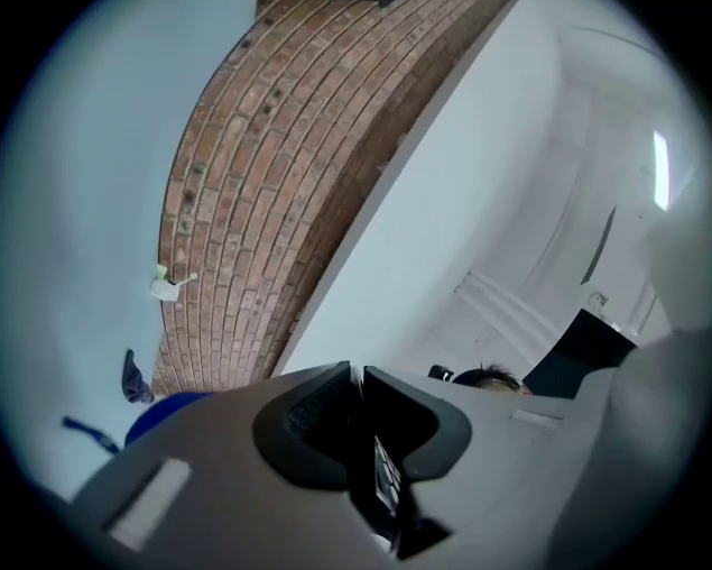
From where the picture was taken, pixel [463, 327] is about 1.60 m away.
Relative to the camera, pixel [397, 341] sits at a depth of 1.59 m.
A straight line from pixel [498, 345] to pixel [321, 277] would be 1.78 m long.
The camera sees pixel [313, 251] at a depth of 0.73 m.
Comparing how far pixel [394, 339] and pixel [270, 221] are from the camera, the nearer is pixel [270, 221].
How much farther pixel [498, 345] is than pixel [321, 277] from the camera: 0.51 m.
